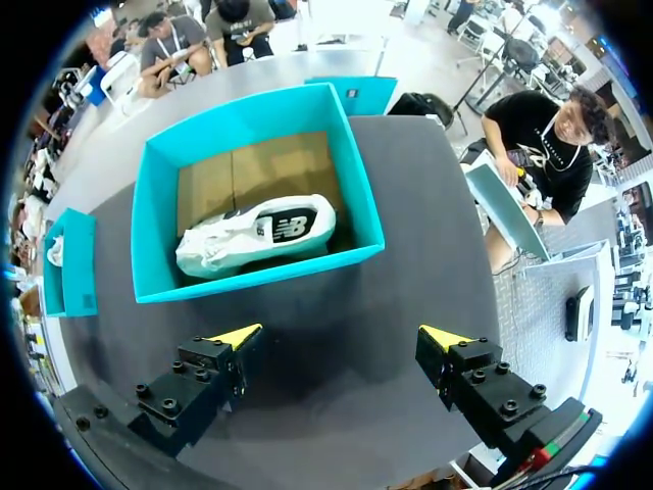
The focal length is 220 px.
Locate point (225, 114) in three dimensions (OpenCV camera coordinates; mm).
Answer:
(-205, -242, 285)

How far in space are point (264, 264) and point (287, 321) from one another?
10.7 centimetres

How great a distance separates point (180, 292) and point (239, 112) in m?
0.312

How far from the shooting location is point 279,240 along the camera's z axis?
0.328 meters

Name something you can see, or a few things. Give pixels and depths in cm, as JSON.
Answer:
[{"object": "white shoe", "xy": [255, 235], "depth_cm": 27.7}]

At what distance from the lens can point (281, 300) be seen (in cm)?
36.5

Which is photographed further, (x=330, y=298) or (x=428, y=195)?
(x=428, y=195)

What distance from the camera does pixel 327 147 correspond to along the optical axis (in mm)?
410

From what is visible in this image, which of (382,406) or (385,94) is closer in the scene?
(382,406)

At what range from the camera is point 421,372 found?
37.0 cm

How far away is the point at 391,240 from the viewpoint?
403 millimetres

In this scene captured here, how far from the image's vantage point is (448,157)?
0.454 meters

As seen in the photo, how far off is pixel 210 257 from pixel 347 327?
10.15 inches

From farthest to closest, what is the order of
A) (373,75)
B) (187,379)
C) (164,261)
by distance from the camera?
(373,75), (164,261), (187,379)

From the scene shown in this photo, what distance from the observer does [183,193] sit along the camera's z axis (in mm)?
361

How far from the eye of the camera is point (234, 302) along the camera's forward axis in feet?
1.161

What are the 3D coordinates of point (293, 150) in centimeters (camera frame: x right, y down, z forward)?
(-9.9, -20.8, 40.2)

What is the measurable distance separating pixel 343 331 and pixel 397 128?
471 millimetres
